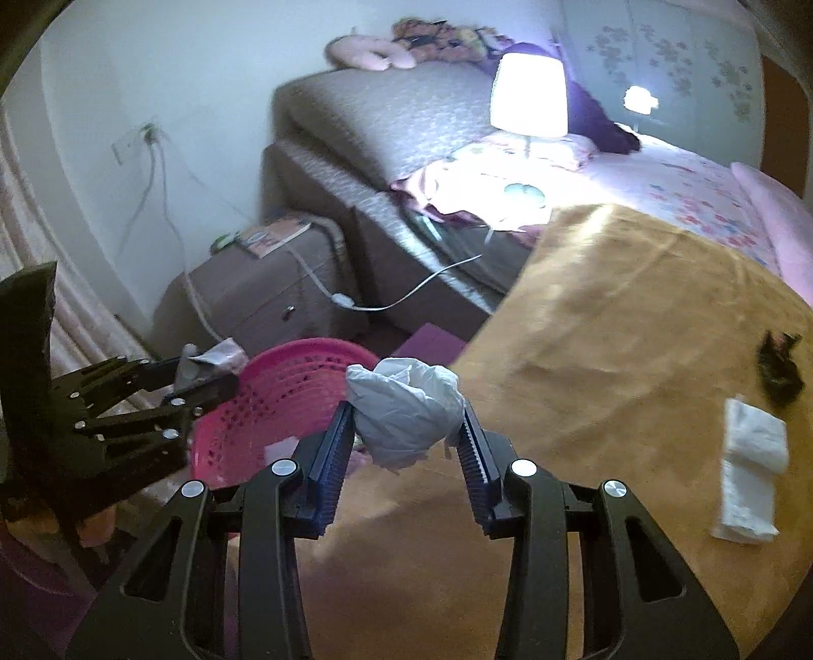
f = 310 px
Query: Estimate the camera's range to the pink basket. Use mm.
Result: about 328 millimetres
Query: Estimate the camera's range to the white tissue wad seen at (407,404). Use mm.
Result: about 106 millimetres
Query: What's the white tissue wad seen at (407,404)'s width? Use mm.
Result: about 39 millimetres
